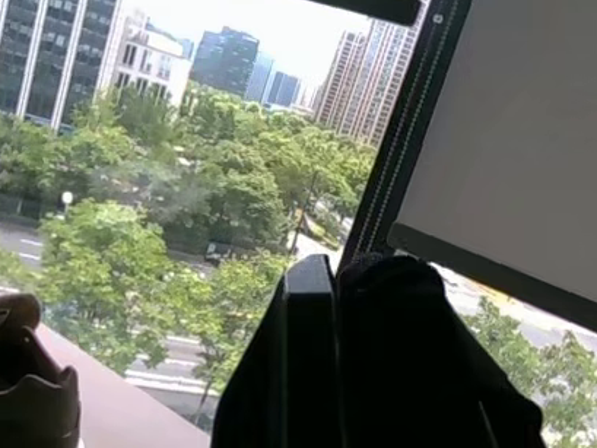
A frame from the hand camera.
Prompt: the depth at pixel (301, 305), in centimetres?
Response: 7.6 centimetres

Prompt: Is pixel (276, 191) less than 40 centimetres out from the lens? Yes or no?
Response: No

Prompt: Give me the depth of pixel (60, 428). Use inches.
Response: 15.9 inches

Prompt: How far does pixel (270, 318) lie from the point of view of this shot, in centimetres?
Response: 7.6 centimetres

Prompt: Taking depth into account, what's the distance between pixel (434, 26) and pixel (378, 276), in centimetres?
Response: 58.9 centimetres

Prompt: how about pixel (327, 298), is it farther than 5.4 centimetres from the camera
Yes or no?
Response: Yes

